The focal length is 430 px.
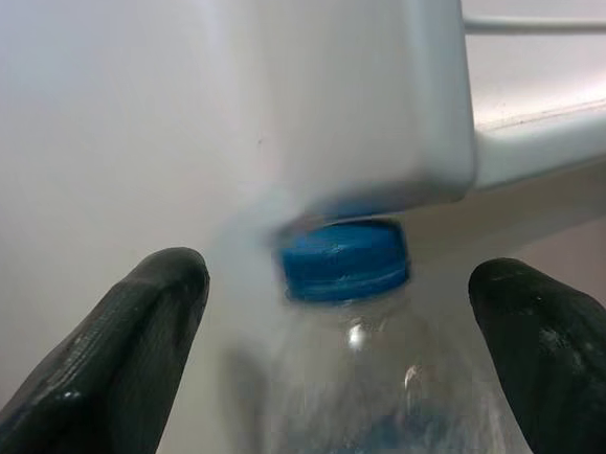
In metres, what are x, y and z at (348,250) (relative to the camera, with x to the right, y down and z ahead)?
(0.009, 0.005, 0.084)

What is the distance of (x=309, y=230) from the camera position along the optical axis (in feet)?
0.337

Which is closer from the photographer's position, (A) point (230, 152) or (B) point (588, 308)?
(B) point (588, 308)

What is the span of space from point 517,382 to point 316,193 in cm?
5.5

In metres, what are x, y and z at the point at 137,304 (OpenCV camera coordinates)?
(-0.027, 0.013, 0.070)

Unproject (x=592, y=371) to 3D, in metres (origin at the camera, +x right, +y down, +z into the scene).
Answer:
(0.041, 0.021, 0.060)

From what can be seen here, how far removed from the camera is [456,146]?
72 millimetres

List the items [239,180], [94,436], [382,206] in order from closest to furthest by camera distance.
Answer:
[94,436] < [382,206] < [239,180]

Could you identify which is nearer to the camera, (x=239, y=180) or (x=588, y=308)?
(x=588, y=308)

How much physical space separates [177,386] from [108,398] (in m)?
0.022

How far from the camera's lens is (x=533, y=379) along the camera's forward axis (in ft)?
0.236

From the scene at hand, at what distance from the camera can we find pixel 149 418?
0.227 feet

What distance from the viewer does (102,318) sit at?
0.066 meters

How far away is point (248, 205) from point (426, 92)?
0.059 metres

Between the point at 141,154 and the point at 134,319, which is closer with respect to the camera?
the point at 134,319

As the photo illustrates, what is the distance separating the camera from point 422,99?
6.8 cm

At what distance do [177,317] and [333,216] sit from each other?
0.128ft

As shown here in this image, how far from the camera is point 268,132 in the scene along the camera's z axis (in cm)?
10.8

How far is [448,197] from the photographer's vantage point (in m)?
0.082

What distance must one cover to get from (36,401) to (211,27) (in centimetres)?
9.2

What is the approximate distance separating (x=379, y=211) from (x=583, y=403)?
47mm

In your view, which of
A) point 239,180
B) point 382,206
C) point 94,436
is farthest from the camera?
point 239,180

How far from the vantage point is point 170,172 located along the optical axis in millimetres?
110
